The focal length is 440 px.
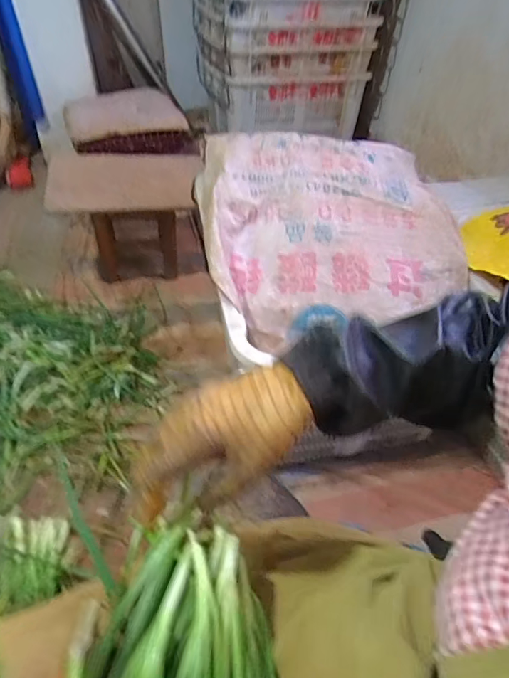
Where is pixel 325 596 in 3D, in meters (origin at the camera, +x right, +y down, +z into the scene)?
(0.056, 0.202, 0.341)

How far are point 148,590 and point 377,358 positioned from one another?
0.232m

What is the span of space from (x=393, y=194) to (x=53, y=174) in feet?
2.953

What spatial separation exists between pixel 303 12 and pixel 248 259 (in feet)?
4.274

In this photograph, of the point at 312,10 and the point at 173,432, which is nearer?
the point at 173,432

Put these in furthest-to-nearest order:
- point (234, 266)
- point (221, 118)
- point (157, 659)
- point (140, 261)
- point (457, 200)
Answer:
point (221, 118)
point (140, 261)
point (457, 200)
point (234, 266)
point (157, 659)

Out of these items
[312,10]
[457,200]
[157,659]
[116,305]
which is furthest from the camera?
[312,10]

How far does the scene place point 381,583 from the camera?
0.325m

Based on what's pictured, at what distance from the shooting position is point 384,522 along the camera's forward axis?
82.2 cm

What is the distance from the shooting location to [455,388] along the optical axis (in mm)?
348

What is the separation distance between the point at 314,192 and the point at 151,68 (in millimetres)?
1444

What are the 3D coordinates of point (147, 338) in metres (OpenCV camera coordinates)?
(-0.282, -0.002, 1.159)

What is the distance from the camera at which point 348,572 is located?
361mm

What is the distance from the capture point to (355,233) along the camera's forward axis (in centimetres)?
81.3

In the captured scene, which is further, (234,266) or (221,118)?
(221,118)

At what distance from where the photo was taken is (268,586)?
371 mm

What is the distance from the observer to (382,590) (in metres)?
0.314

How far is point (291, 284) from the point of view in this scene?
0.792m

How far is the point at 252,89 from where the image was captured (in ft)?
5.575

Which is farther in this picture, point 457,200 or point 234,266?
point 457,200

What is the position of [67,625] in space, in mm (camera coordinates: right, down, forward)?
(-139, 213, 325)

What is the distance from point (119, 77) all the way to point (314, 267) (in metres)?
1.554

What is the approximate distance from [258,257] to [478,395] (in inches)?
20.76
